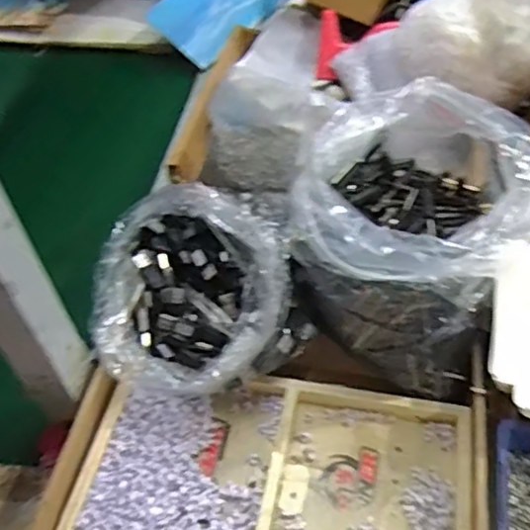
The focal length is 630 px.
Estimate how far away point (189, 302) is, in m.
0.549
